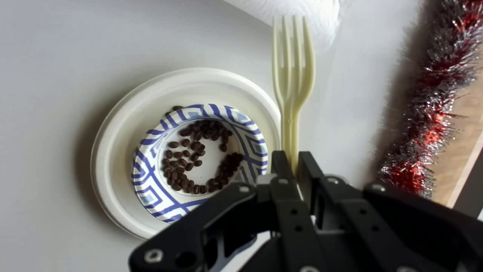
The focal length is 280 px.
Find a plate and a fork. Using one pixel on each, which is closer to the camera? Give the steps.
Plate: pixel (109, 162), depth ~ 27.7 cm
Fork: pixel (290, 107), depth ~ 17.5 cm
Compare the depths: 17.5 < 27.7
Closer: fork
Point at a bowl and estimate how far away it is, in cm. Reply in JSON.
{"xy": [252, 146], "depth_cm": 32.2}
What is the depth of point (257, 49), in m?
0.308
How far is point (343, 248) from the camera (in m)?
0.089
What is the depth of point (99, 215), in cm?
31.8
